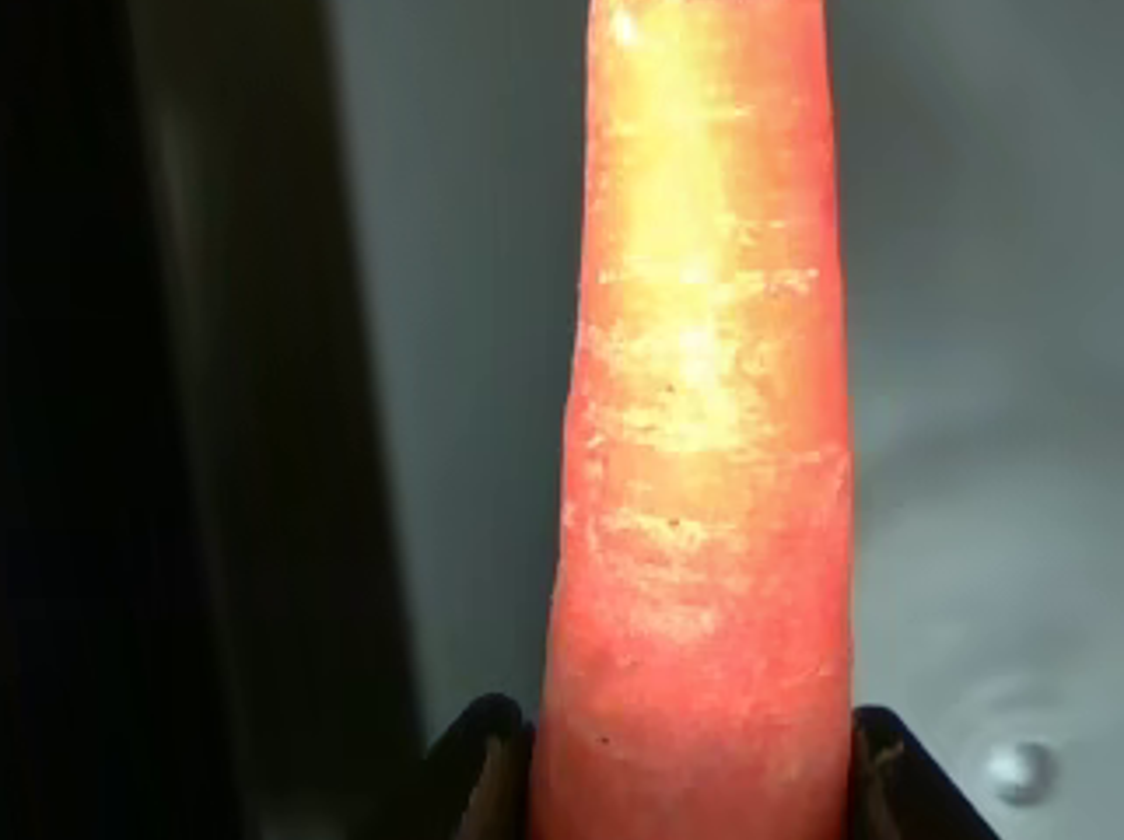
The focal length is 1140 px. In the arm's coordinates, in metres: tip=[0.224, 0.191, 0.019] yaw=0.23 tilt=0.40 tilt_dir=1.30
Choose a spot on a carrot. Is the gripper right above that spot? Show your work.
Carrot: pixel (691, 754)
Going straight down, the gripper lands at: (671, 759)
Error right in the image ~ -0.001 m
Error up in the image ~ 0.008 m
Image right, in the arm's axes = (cos(yaw), sin(yaw)) = (cos(0.23), sin(0.23)) = (0.974, 0.228)
Image up, in the arm's axes = (-sin(yaw), cos(yaw)) = (-0.228, 0.974)
Move = error right * image right + error up * image up = -0.001 * (0.974, 0.228) + 0.008 * (-0.228, 0.974) = (-0.003, 0.008) m
Goal = tip + move = (0.224, 0.191) + (-0.003, 0.008) = (0.221, 0.199) m
Length of the move = sqrt((-0.003)**2 + 0.008**2) = 0.009 m
Lined up (within 0.02 m)? 0.009 < 0.02, so yes
